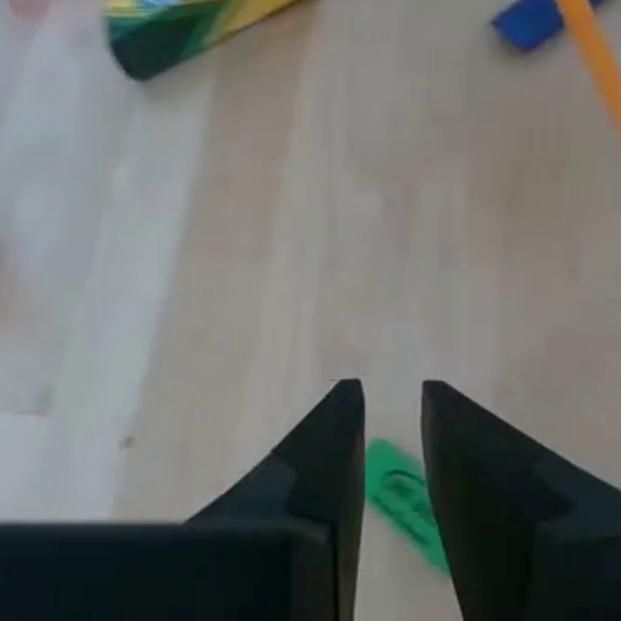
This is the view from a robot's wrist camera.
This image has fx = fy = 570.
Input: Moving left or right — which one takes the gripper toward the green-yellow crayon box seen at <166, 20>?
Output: left
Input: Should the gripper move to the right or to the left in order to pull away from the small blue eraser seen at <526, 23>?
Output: left
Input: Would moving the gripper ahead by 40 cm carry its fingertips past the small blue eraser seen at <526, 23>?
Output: yes
